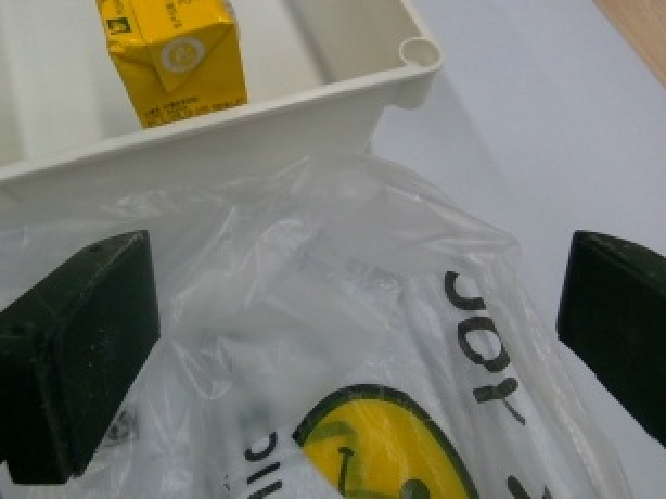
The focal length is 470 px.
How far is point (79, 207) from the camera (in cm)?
16.7
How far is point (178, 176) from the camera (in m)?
0.183
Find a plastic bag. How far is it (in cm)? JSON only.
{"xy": [352, 376], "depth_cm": 20.9}
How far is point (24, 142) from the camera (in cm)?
24.9
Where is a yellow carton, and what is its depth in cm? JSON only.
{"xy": [168, 20], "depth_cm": 14.7}
